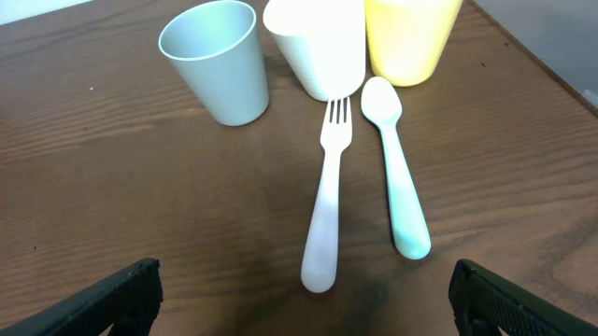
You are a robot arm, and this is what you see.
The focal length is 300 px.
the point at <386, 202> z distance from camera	22 cm
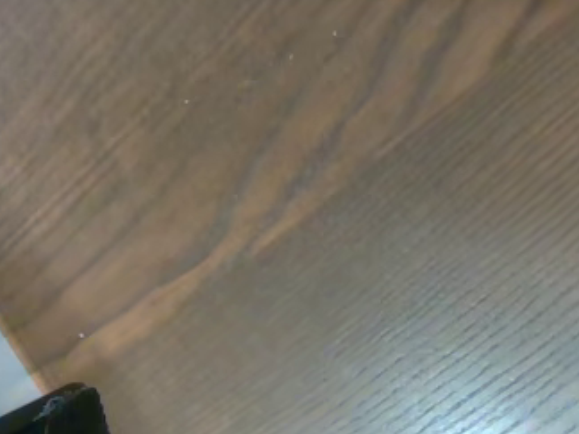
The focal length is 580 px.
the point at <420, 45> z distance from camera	25 cm
